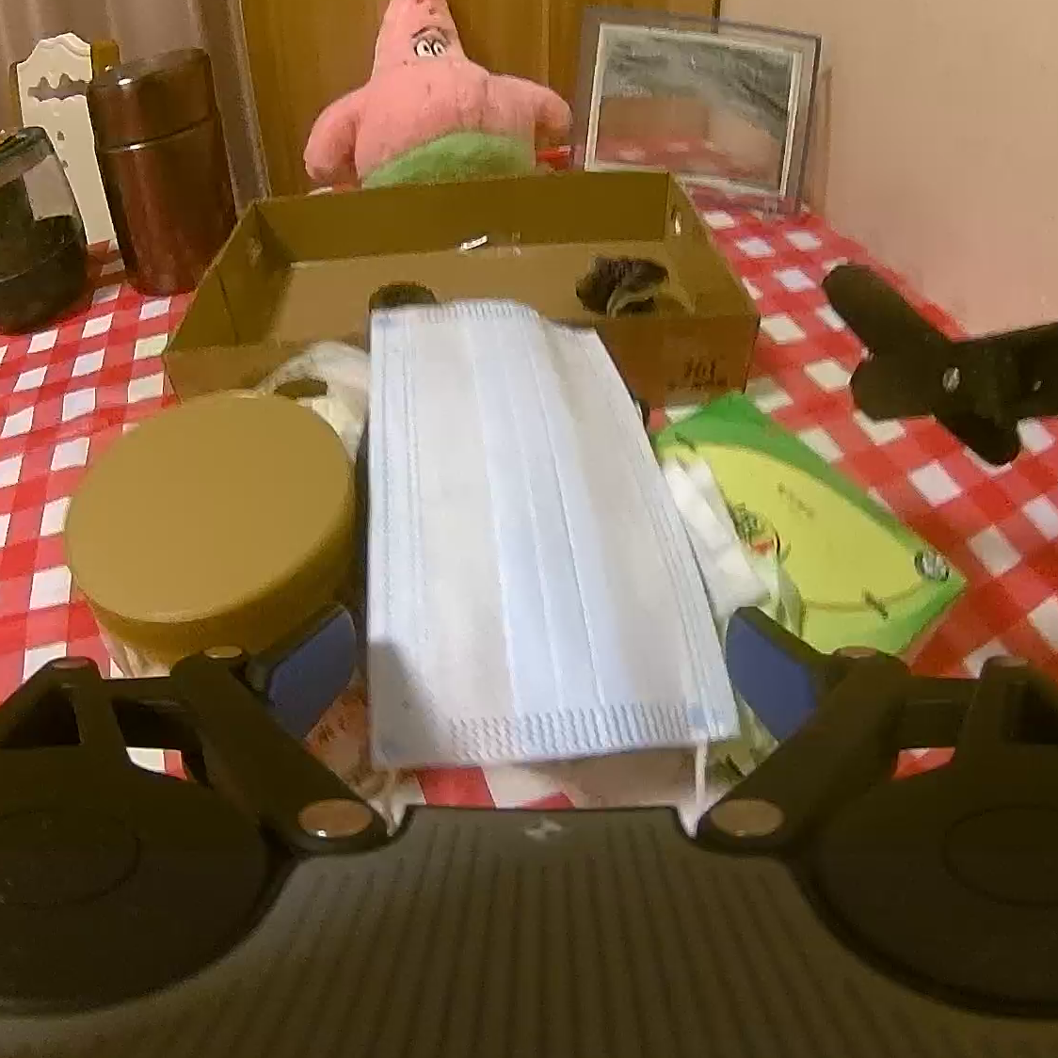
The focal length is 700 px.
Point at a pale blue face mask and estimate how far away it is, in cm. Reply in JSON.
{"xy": [537, 600], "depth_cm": 17.7}
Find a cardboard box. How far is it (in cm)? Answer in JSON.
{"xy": [301, 264], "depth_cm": 53.5}
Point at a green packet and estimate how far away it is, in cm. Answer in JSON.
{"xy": [850, 574], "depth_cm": 21.5}
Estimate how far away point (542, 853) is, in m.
0.06
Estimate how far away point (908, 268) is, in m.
0.53
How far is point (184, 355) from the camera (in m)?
0.35
